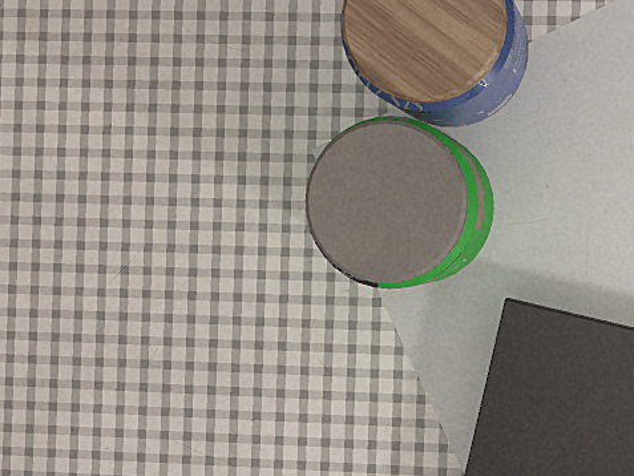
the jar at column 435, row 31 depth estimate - 796 millimeters
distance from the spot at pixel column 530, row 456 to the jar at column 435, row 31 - 256 millimeters
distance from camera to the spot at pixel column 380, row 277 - 808 millimeters
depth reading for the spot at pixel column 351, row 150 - 811 millimeters
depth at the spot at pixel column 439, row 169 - 802 millimeters
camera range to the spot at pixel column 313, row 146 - 951 millimeters
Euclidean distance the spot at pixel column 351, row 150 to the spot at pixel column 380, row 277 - 65 millimeters
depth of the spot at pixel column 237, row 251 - 960 millimeters
